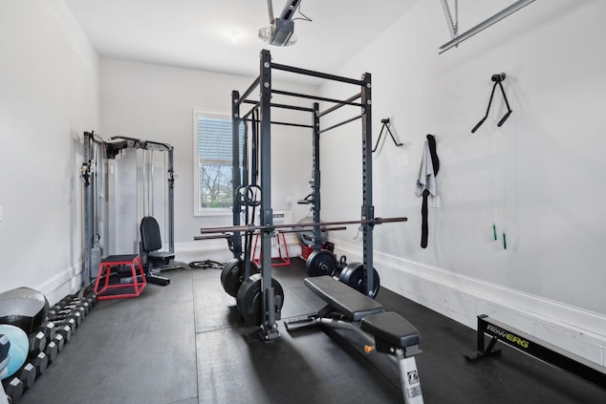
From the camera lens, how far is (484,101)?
2.59 m

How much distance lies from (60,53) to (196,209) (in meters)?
2.73

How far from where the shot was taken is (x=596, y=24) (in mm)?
1874

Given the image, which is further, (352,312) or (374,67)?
(374,67)

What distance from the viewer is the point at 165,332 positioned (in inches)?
104

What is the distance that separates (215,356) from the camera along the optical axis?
226cm

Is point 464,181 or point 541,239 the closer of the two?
point 541,239

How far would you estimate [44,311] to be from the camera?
7.09 feet

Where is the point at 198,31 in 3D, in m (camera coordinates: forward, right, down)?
(3.89, -1.39, -2.28)

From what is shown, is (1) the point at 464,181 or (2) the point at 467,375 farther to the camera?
(1) the point at 464,181

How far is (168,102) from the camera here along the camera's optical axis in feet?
16.5

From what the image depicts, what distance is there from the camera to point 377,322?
56.0 inches

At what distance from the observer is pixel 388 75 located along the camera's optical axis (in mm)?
3824

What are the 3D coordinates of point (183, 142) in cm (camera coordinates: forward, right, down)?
(513, -209, -104)

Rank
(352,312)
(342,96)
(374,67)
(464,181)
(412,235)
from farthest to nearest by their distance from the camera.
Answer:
1. (342,96)
2. (374,67)
3. (412,235)
4. (464,181)
5. (352,312)

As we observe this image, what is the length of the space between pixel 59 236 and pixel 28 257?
642 millimetres

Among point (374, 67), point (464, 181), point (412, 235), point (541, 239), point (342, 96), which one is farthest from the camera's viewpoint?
point (342, 96)

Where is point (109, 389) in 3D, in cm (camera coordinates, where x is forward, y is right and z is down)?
(185, -123, 119)

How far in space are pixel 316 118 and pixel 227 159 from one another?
2.31m

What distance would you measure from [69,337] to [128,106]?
370 centimetres

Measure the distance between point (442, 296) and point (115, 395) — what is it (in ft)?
9.32

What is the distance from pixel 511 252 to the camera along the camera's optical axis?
7.85 feet

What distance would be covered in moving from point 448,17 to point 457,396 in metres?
2.78
